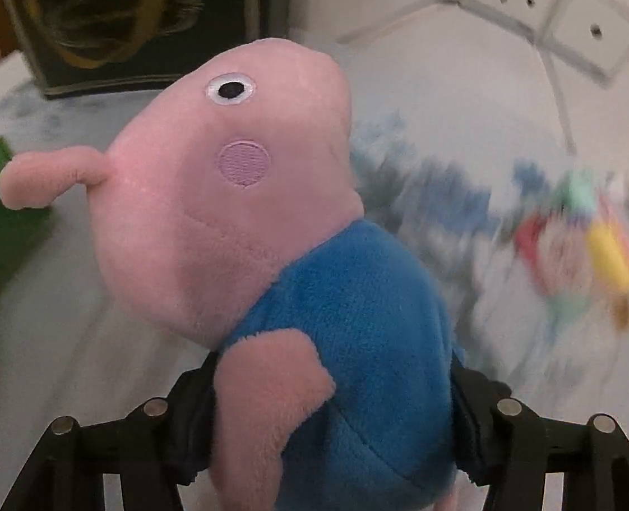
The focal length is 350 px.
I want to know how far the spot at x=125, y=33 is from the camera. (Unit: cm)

21.4 centimeters

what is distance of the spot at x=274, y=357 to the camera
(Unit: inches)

3.2 inches

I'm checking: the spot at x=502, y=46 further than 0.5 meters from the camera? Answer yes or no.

No

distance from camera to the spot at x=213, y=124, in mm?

91 millimeters

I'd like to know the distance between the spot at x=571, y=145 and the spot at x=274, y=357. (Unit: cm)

38.6 centimeters

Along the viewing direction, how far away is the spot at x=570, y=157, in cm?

28.8 centimeters

